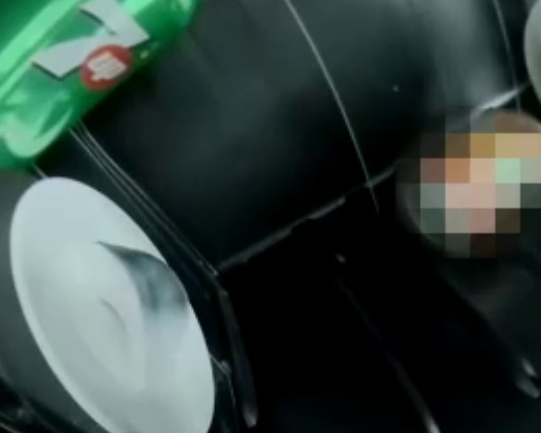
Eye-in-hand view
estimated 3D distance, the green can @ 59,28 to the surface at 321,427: 0.251 meters
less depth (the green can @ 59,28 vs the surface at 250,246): the green can @ 59,28
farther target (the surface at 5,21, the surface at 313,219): the surface at 313,219
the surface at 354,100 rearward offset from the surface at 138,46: 0.178 meters
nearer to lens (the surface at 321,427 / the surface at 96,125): the surface at 321,427
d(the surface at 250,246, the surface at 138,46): 0.267 meters
